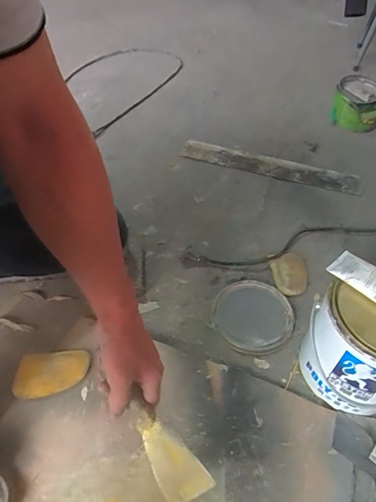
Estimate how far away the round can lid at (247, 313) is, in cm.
62.5
